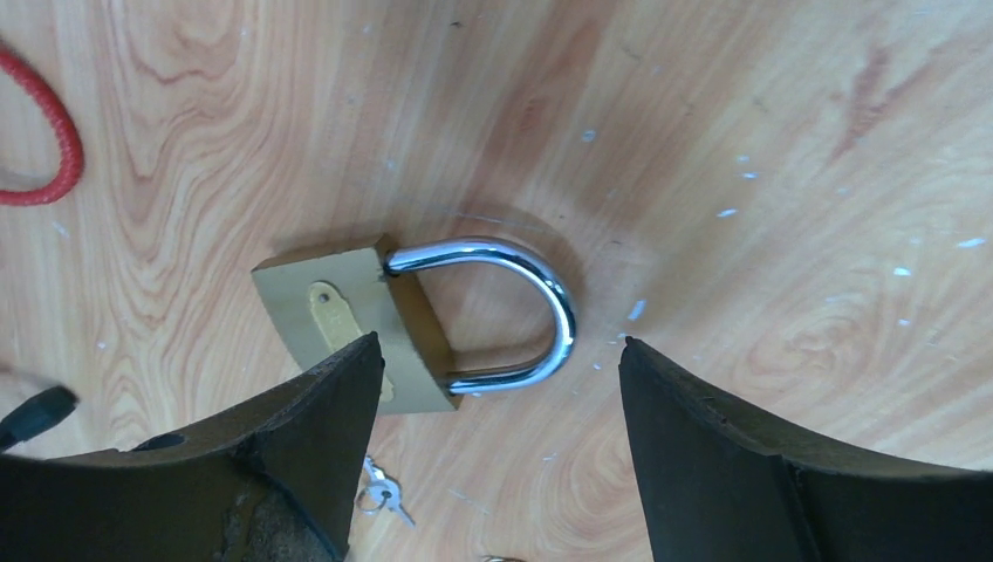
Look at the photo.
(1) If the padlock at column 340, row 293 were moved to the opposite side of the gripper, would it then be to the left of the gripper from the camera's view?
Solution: No.
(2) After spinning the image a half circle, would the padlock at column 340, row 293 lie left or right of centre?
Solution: Right.
